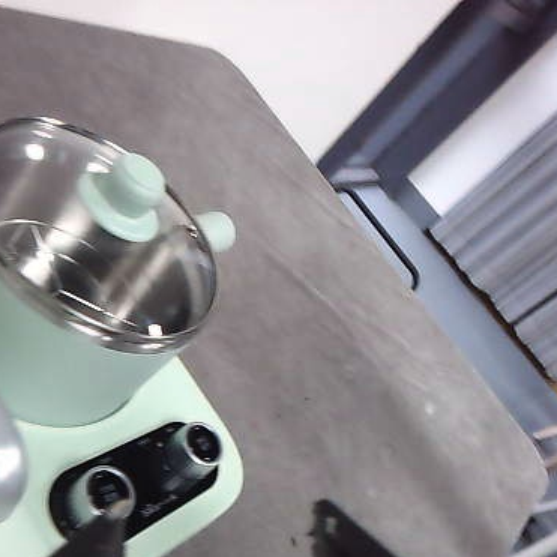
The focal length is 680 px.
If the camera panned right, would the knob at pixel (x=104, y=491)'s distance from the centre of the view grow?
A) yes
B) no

A)

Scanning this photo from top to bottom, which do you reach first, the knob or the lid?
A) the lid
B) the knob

A)

